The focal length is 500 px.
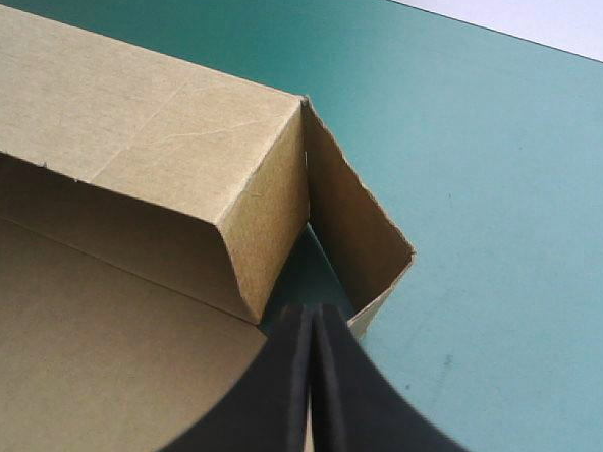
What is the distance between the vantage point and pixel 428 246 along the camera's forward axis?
0.429 m

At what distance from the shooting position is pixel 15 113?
0.951 feet

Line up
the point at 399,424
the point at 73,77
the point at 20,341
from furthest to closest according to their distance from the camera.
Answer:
the point at 20,341 → the point at 73,77 → the point at 399,424

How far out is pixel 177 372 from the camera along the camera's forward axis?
38.0 cm

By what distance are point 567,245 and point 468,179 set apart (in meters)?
0.099

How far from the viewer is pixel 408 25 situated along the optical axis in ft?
1.761

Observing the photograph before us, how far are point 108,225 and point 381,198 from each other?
23.8 cm

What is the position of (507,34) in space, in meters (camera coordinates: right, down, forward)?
(0.219, -0.204, 0.529)

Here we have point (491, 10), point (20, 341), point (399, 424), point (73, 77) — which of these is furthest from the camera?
point (491, 10)

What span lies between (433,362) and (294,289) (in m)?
0.121

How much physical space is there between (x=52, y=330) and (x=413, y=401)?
0.278m

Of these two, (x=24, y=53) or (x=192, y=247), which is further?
(x=192, y=247)

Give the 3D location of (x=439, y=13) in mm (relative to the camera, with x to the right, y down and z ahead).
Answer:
(150, -231, 543)

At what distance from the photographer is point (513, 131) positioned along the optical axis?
47.8 centimetres

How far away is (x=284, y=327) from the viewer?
10.5 centimetres

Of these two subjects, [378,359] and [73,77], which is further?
[378,359]

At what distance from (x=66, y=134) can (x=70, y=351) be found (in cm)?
18.3

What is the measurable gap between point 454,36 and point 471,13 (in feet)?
0.125

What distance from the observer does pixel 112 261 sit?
0.419m

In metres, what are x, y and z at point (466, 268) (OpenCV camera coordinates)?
(0.137, 0.035, 0.422)

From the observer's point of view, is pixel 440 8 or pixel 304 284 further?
pixel 440 8

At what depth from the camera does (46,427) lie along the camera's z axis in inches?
14.24

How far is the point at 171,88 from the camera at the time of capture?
30.7 centimetres
